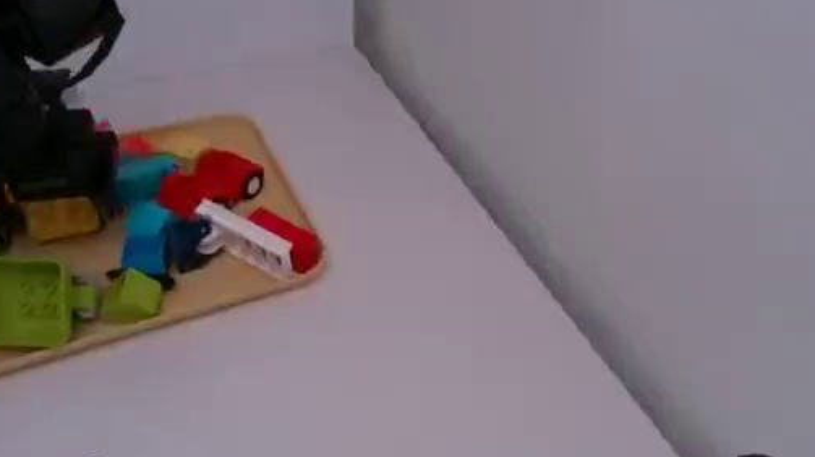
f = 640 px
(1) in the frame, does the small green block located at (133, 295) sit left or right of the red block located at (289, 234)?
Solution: left
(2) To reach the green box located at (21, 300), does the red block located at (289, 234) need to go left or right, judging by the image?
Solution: left
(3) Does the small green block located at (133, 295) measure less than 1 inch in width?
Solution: no
